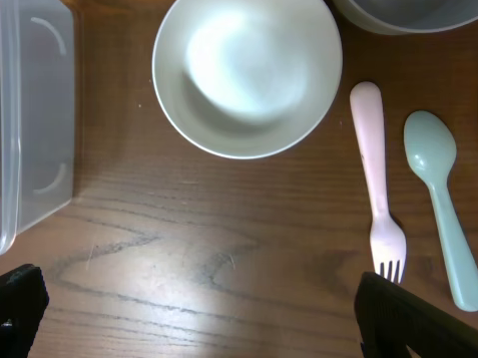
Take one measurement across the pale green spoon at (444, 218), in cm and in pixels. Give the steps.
True size ≈ 15.4 cm
Edges: (423, 111), (463, 309)
Apparent size = √((463 − 423)² + (309 − 111)²) = 202 px
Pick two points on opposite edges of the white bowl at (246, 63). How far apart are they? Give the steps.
True size ≈ 11.7 cm
Edges: (153, 77), (340, 77)
Apparent size = 340 − 153 = 187 px
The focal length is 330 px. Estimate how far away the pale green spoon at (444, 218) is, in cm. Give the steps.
Distance = focal length × true size / apparent size = 330 × 15.4 / 202 = 25.2 cm
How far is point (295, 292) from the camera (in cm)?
26.8
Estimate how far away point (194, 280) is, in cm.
27.7
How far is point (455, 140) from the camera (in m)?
0.238
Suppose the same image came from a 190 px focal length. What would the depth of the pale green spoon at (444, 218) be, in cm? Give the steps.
Distance = focal length × true size / apparent size = 190 × 15.4 / 202 = 14.5 cm
